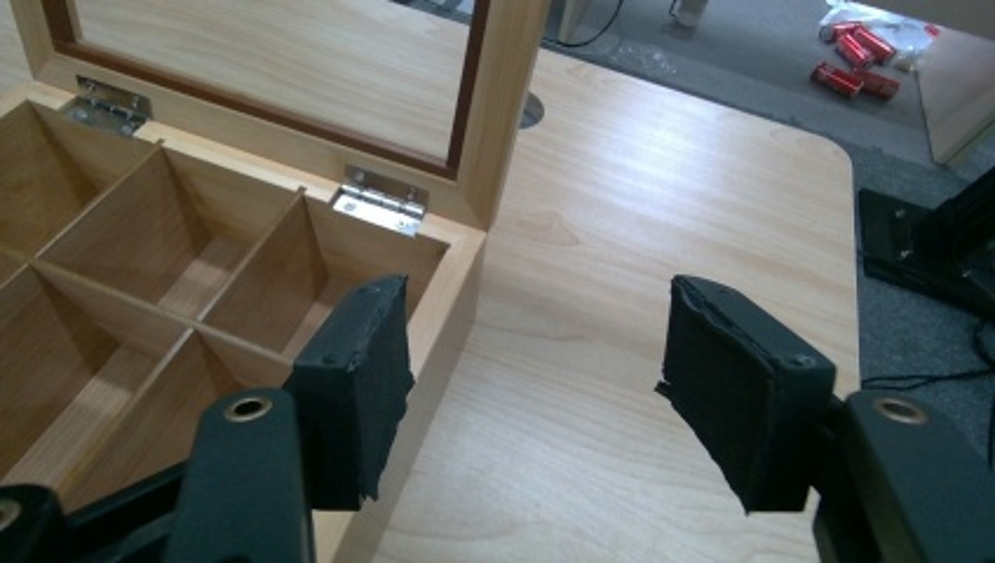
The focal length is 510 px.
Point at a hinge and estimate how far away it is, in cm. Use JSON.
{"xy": [109, 109], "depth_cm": 23.1}
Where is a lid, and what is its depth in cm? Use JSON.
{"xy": [334, 85], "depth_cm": 36.9}
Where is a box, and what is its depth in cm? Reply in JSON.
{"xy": [184, 249], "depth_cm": 25.8}
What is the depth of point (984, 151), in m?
1.49
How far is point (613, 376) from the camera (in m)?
0.26
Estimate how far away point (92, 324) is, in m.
0.22
